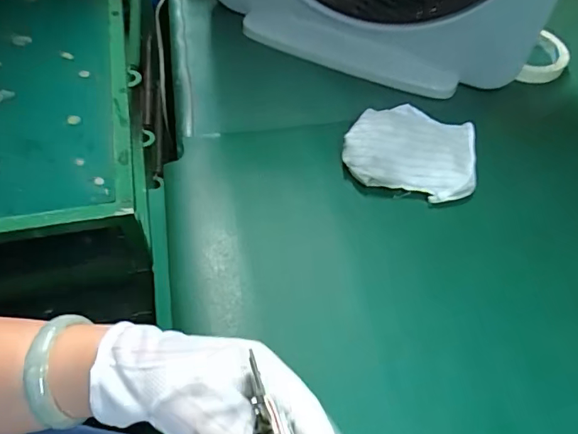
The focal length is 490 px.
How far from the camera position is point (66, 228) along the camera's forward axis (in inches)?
21.44

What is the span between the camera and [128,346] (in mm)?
286

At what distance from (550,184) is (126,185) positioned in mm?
470

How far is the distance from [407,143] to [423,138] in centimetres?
1.8

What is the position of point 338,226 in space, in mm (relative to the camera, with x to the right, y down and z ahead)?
(44, 8, 432)

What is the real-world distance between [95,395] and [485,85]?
1.580 feet

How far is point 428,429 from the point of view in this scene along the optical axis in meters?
0.340

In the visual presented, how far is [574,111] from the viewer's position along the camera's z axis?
539 mm

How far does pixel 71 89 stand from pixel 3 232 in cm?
24.9

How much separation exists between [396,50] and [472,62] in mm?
82

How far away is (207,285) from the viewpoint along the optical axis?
377 millimetres

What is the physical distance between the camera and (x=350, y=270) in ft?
1.345

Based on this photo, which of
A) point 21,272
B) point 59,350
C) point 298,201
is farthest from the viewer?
point 21,272

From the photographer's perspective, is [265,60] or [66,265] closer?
[265,60]

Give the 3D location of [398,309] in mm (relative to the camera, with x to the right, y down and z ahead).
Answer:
(89, 75, 394)

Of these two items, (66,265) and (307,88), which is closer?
(307,88)

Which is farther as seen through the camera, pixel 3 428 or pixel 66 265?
pixel 66 265

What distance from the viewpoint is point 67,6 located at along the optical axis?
0.773m

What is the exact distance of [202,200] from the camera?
43.5 cm

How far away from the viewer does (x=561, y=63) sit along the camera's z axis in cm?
56.6

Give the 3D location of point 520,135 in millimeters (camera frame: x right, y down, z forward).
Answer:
(249, -88, 520)

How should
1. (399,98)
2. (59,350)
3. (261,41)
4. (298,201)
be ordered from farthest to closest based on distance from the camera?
(261,41)
(399,98)
(298,201)
(59,350)

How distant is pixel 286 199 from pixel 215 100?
0.526ft
